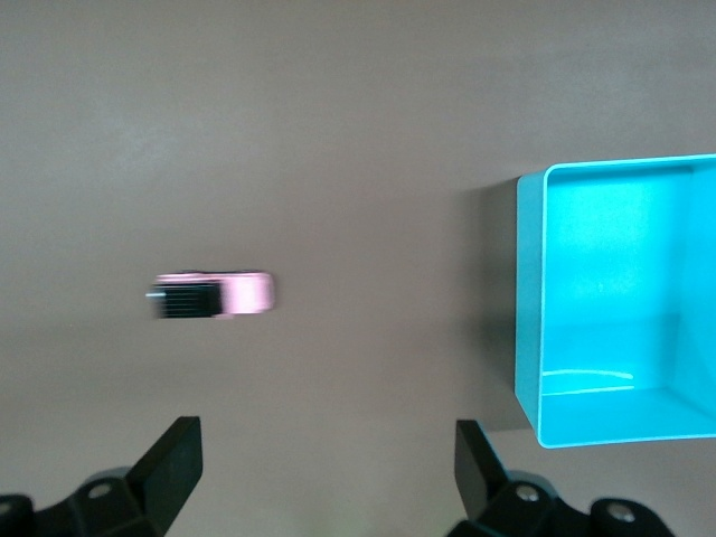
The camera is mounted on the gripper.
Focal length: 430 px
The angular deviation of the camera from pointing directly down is 12 deg.
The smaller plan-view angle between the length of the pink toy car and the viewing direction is 86 deg.
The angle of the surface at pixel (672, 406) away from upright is 5 deg.
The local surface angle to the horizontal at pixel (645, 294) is 0 deg.
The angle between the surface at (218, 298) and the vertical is 83 deg.
